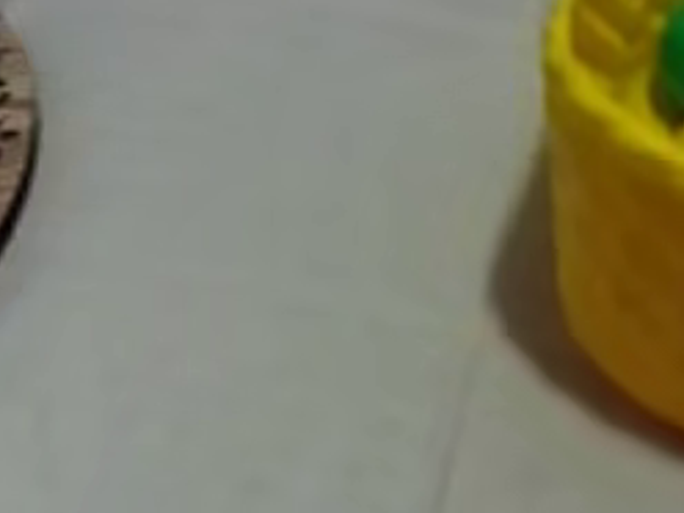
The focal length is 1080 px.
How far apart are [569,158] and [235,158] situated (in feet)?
0.496

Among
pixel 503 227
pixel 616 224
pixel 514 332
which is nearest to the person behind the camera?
pixel 616 224

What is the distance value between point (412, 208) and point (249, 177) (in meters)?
0.059

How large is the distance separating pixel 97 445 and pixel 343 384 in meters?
0.076

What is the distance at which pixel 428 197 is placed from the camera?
0.381 metres

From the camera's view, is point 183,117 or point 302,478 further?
point 183,117

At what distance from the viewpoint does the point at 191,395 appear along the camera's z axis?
317mm

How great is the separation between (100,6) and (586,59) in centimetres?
22.6

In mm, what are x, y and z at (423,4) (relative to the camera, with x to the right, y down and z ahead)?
(35, -111, 464)

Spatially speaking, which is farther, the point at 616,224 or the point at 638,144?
the point at 616,224

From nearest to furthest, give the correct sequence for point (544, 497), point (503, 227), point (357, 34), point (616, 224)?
1. point (616, 224)
2. point (544, 497)
3. point (503, 227)
4. point (357, 34)

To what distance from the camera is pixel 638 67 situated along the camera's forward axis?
41.2cm

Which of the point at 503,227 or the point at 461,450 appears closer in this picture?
the point at 461,450

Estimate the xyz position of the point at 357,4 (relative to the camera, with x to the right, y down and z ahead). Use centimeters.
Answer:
(0.6, -11.0, 46.1)

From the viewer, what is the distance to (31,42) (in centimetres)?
43.6

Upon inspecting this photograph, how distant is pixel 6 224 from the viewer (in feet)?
1.188

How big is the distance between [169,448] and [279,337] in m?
0.052

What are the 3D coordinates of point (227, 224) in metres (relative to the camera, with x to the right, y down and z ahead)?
(-0.039, -0.011, 0.367)

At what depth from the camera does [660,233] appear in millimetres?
261

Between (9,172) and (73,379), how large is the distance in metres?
0.088

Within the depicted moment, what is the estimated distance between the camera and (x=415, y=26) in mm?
453

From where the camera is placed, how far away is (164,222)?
36.7 cm

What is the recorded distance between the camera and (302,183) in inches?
15.06
